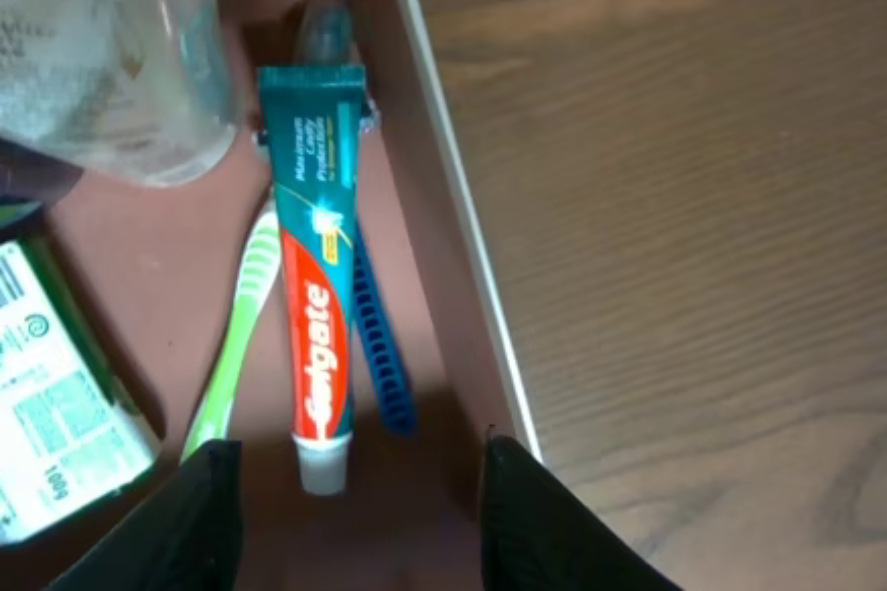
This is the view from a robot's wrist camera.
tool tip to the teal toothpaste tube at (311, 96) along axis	12.9 cm
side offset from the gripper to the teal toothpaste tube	1.0 cm to the left
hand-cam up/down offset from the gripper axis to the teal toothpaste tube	2.3 cm up
